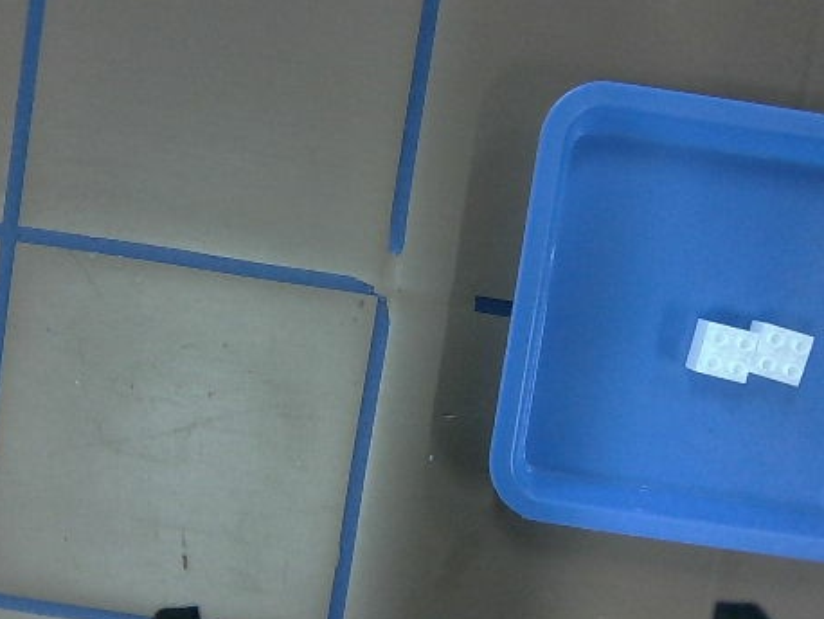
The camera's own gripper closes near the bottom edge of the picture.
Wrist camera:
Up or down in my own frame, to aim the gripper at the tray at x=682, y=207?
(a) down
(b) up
(b)
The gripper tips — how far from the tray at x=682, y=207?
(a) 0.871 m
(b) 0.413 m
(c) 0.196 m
(b)
